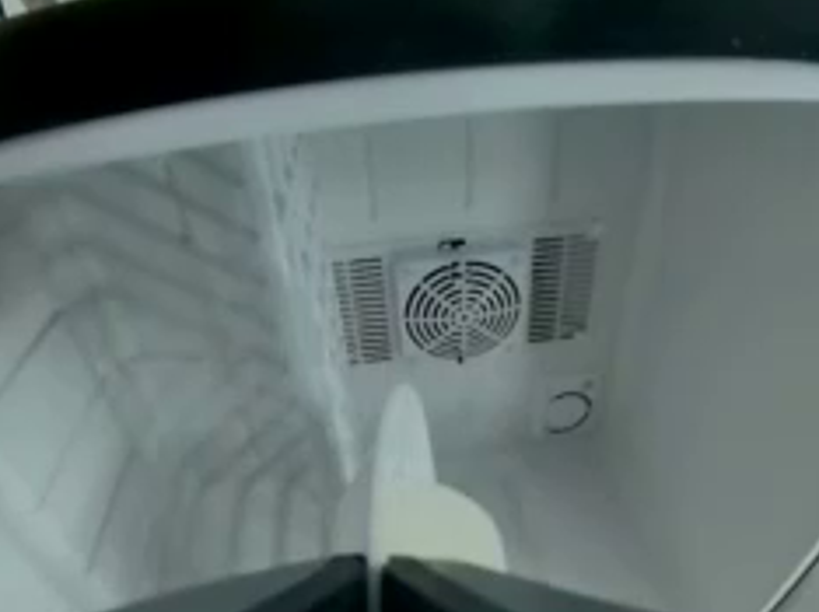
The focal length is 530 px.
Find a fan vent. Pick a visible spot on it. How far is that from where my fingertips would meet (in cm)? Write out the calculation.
Where the fingertips would meet: pixel (413, 536), depth: about 11.0 cm
Fan vent: pixel (463, 309), depth: about 35.0 cm
Ahead = object depth - fingertip depth = 35.0 - 11.0 = 24.0 cm
Right of the fingertips: about 5.0 cm
Down from the fingertips: about -4.3 cm
Straight-line distance = sqrt(ahead^2 + right^2 + down^2) = sqrt(24.0^2 + 5.0^2 + (-4.3)^2) = 24.9 cm
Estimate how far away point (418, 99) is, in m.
0.09
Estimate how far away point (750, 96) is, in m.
0.09
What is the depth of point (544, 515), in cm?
39.8
